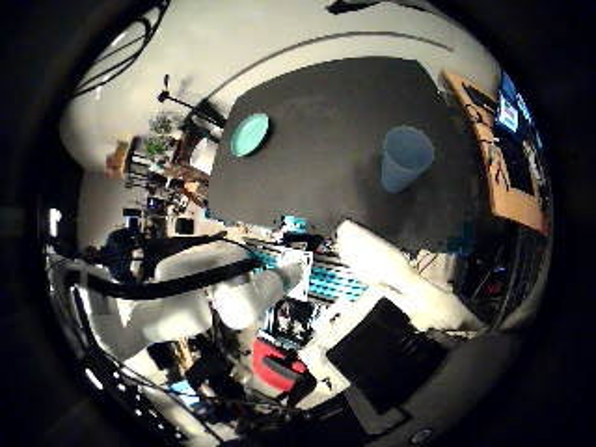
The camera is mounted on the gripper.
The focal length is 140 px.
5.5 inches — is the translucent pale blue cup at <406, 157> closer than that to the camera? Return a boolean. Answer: false
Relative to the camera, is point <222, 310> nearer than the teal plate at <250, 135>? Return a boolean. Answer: true
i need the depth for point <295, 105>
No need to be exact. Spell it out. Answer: twenty-one inches
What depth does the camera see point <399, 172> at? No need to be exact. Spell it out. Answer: eight inches
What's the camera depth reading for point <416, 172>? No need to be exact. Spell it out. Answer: seven inches
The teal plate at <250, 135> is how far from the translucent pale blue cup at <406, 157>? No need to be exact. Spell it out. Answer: twenty-seven inches
